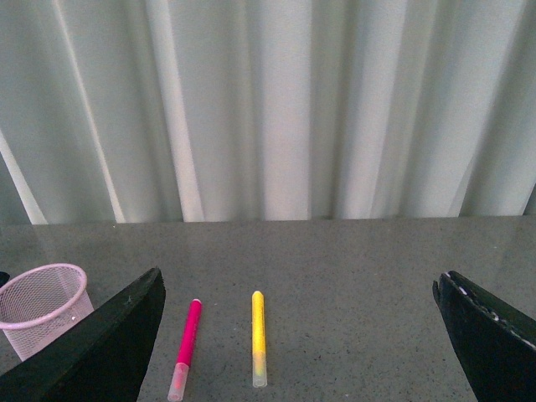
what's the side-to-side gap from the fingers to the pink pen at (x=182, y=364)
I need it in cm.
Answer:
I'd say 10.3 centimetres to the left.
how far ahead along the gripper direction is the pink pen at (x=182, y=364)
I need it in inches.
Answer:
That'd be 6.0 inches.
